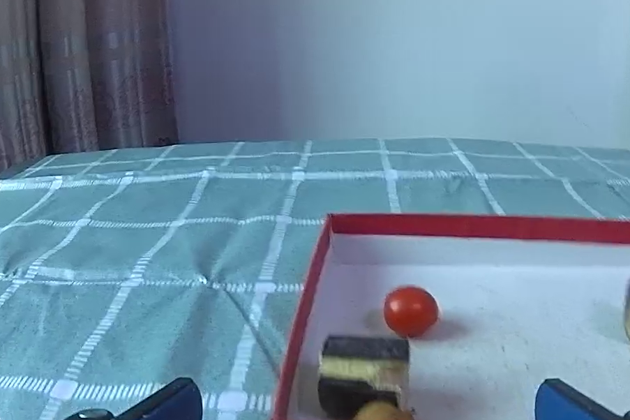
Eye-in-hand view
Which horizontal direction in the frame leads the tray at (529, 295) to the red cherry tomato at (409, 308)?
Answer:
Left.
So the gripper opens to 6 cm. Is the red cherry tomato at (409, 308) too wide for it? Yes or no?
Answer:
No.
